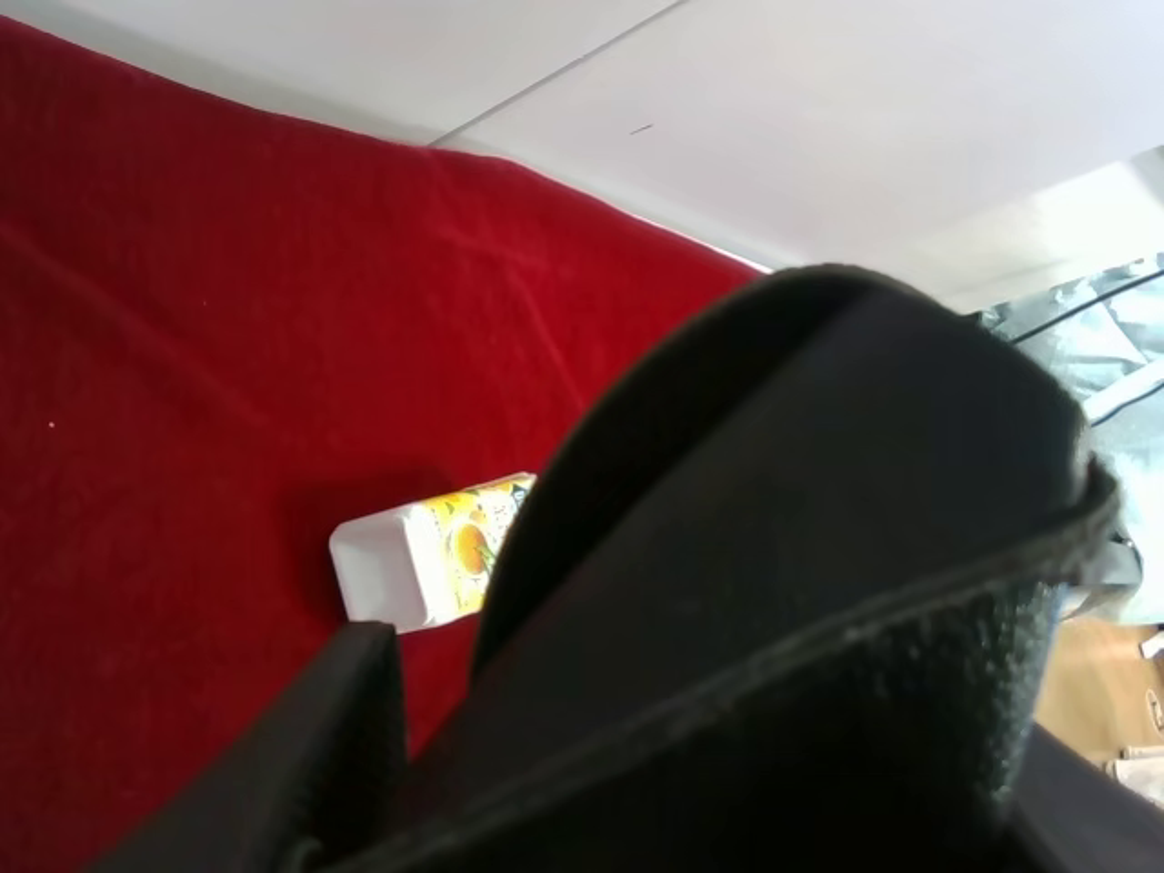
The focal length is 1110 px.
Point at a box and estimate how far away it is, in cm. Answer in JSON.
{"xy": [428, 546], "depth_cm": 37.1}
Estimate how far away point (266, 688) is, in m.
0.351
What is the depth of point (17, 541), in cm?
29.9
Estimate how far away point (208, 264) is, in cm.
38.0
